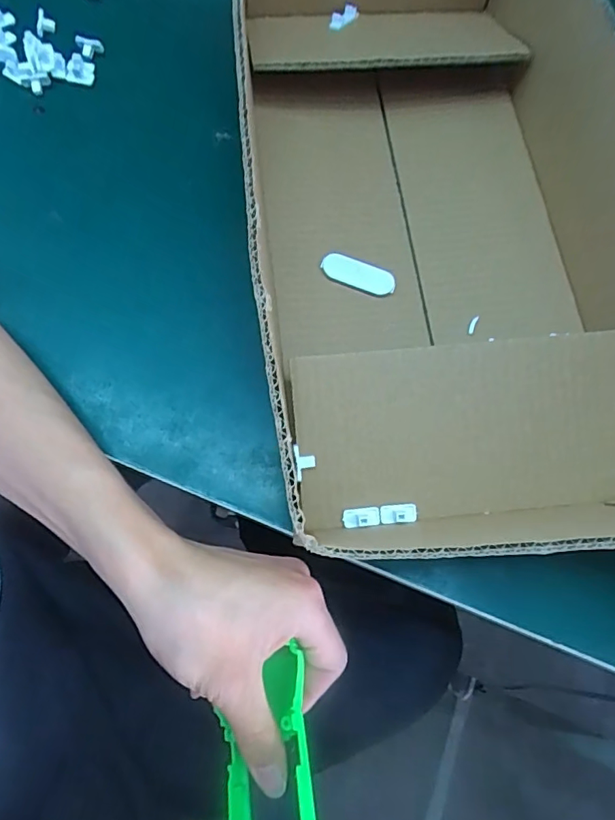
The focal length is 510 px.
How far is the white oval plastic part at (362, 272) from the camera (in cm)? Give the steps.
Edges: (321, 261), (395, 288)
True span ≈ 5.3 cm
Apparent span = √((395 − 321)² + (288 − 261)²) = 79 px
Distance from the camera = focal length × true span ÷ apparent span = 510 × 5.3 ÷ 79 = 34.2 cm
